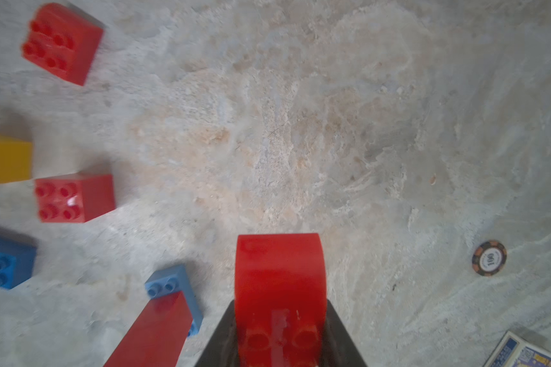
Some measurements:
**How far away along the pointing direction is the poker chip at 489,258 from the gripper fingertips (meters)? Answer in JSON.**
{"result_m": 0.129}

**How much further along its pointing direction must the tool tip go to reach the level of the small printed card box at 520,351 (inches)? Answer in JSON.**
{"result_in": 3.5}

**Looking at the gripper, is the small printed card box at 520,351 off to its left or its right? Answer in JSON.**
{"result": "right"}

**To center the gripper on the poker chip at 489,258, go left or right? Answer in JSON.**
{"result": "right"}

